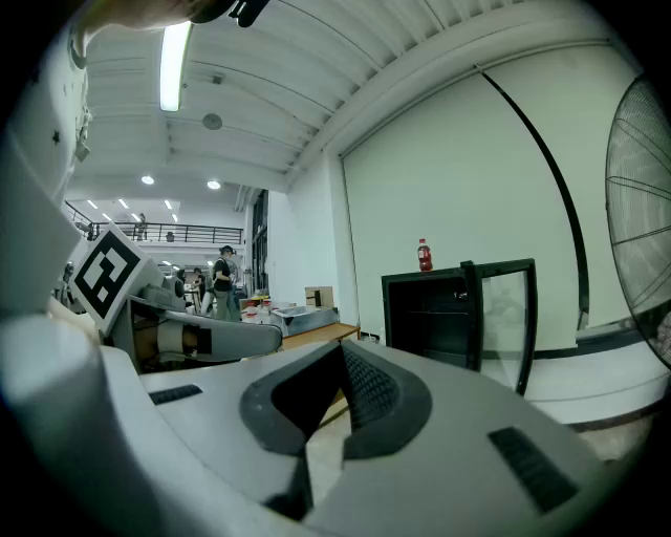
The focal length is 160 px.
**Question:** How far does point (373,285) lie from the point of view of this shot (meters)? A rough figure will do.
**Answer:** The depth is 1.41 m.

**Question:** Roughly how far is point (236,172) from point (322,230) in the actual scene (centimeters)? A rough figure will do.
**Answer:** I'd say 178 cm.

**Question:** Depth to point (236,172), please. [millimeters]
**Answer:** About 2014 mm from the camera.

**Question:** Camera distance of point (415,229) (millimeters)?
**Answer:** Looks like 1110 mm.

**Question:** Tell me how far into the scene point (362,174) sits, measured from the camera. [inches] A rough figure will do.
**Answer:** I'd say 60 in.

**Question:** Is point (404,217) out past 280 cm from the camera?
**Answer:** No

